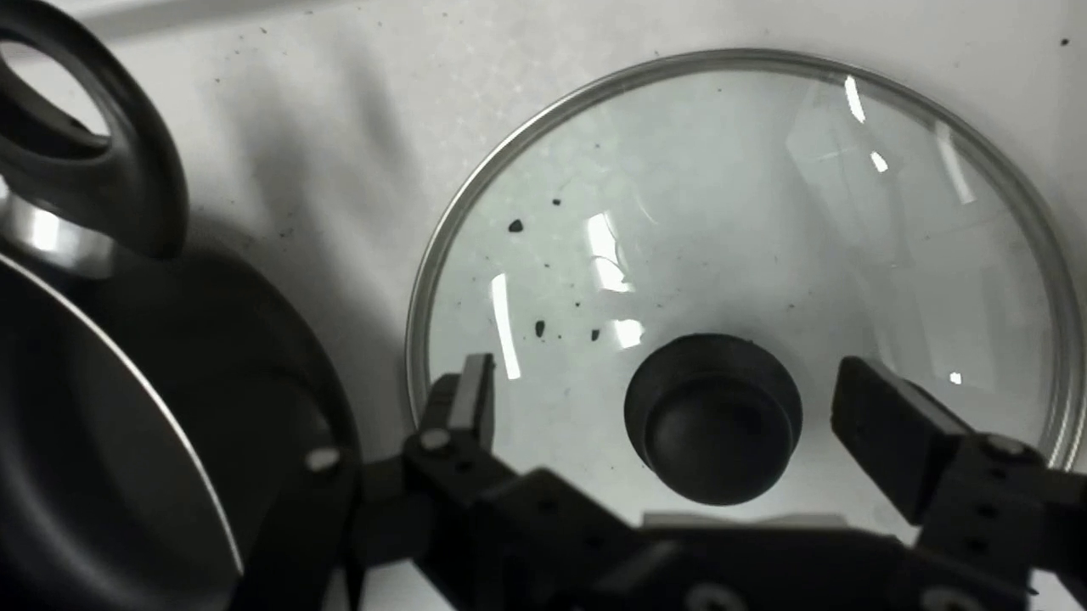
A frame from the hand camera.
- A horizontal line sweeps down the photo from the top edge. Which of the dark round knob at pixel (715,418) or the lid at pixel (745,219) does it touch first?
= the lid
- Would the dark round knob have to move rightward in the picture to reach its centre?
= no
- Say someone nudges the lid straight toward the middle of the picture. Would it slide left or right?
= left
